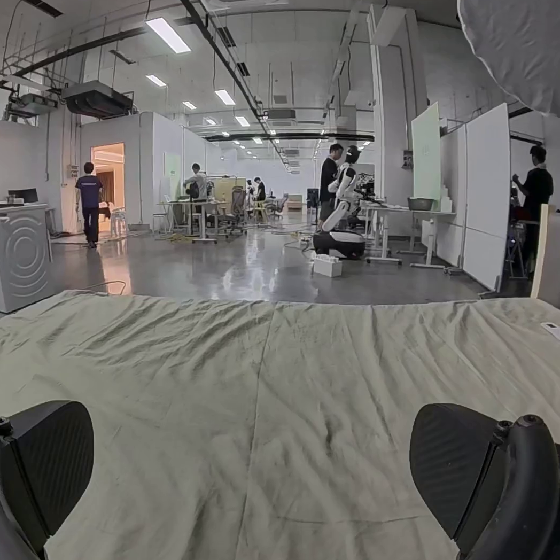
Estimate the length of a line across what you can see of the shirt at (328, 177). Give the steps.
Physical span ≈ 64.4 cm
Edges: (325, 201), (331, 158)
Span in pixels = √((331 − 325)² + (201 − 158)²) = 43 px
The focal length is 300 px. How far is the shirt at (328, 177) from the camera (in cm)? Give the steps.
Distance = focal length × physical span / span in pixels = 300 × 64.4 / 43 = 449.3 cm
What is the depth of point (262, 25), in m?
5.538
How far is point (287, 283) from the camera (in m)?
3.029
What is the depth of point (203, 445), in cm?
39.1
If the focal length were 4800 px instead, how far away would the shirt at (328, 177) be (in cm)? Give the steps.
Distance = focal length × physical span / span in pixels = 4800 × 64.4 / 43 = 7188.8 cm
